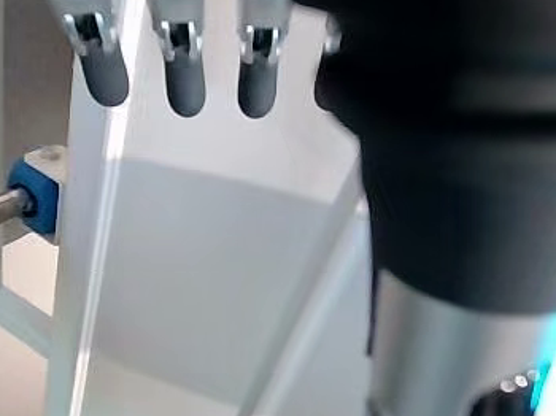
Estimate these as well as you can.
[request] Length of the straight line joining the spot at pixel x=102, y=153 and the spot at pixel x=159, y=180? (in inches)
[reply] 1.4 in
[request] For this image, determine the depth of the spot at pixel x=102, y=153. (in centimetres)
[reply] 25.5 cm
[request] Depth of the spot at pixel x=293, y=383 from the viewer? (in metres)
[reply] 0.230 m
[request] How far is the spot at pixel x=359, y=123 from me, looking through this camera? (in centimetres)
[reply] 6.6 cm
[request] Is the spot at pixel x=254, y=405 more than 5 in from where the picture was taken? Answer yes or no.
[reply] yes
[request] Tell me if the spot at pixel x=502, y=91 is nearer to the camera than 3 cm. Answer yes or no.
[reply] no
